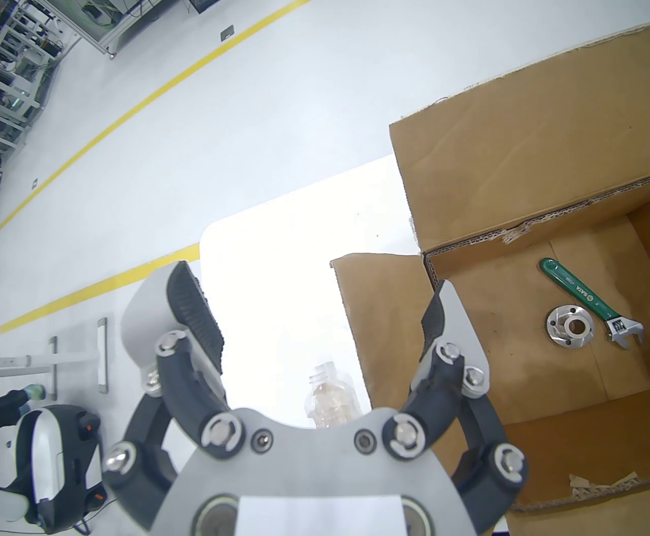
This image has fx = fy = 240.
Judging from the image, how far is the spot at (187, 173) from the spot at (104, 70)?
Options: 826 cm | 209 cm | 415 cm
Answer: 209 cm
Checking: how far is the spot at (228, 364) from the spot at (308, 69)?
Options: 87 cm | 158 cm | 48 cm
Answer: 158 cm
i need the depth for the spot at (205, 217)
Options: 91 cm | 217 cm | 141 cm
Answer: 141 cm
Between the spot at (228, 364) and the spot at (248, 98), which is nearer the lens?
Options: the spot at (228, 364) | the spot at (248, 98)
Answer: the spot at (228, 364)
Along the viewing direction, how far away is the spot at (187, 173)?
Options: 92 cm | 152 cm
Answer: 152 cm
